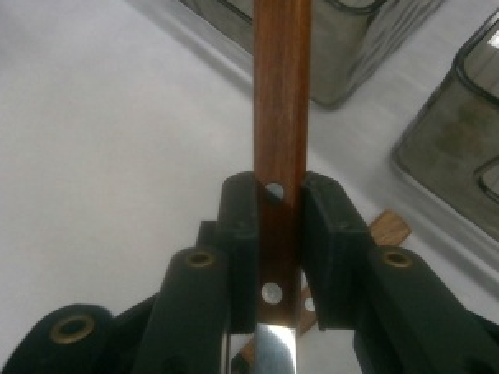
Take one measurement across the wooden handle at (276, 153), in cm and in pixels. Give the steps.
Actual size: about 1.2 cm
Edges: (254, 153), (305, 153)
Apparent size = 305 - 254 = 51 px
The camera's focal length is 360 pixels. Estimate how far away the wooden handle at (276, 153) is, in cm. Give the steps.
Depth = focal length * actual size / apparent size = 360 * 1.2 / 51 = 8.5 cm
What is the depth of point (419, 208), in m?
0.185
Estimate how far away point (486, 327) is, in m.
0.062
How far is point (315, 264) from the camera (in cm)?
7.8
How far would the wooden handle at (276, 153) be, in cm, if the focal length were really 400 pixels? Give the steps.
Depth = focal length * actual size / apparent size = 400 * 1.2 / 51 = 9.4 cm
